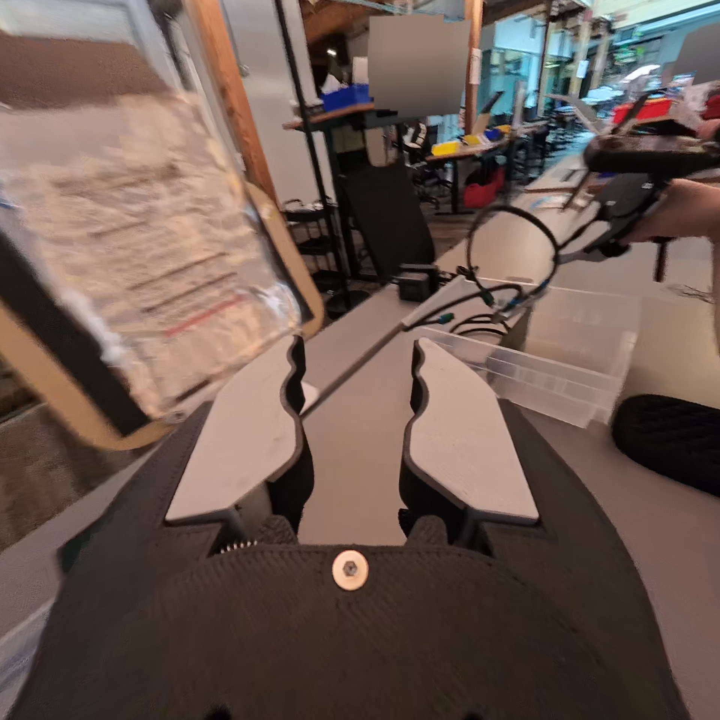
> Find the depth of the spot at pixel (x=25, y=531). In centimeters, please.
126.0 cm
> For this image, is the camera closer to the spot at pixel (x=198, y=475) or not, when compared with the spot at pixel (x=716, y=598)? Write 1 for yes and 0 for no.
1
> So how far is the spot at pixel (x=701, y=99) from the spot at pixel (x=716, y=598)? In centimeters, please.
421.9 cm
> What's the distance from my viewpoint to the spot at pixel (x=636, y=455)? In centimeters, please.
35.4 cm
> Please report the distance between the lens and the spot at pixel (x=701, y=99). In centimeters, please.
255.5 cm
